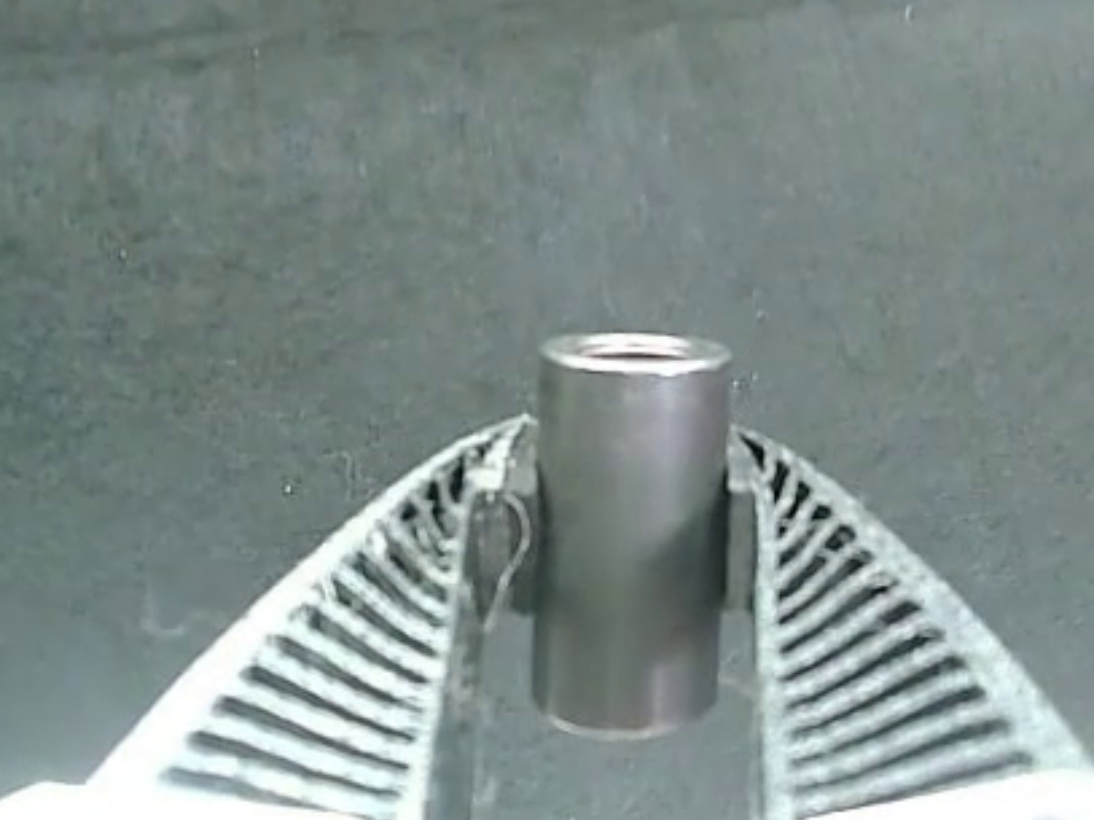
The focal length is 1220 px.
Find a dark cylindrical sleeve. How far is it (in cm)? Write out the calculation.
Pixel: (633, 557)
Edge pixels: (538, 530), (729, 541)
Span in pixels = sqrt((729 - 538)^2 + (541 - 530)^2) = 191 px
Real span: about 1.9 cm
Distance = focal length * real span / span in pixels = 1220 * 1.9 / 191 = 12.1 cm
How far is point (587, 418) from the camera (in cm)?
11.9
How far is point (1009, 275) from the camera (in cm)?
32.7
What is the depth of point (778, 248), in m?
0.32
